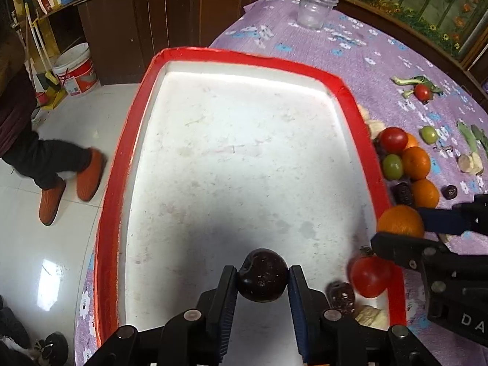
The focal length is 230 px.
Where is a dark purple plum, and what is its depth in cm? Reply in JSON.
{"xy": [262, 276], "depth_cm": 11.0}
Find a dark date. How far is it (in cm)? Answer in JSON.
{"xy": [341, 296], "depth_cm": 14.5}
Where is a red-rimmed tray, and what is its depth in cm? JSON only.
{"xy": [236, 150], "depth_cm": 18.0}
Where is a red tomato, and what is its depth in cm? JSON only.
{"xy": [370, 277], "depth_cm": 14.3}
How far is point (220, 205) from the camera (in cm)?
16.2
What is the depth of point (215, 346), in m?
0.067
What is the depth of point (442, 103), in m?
0.340
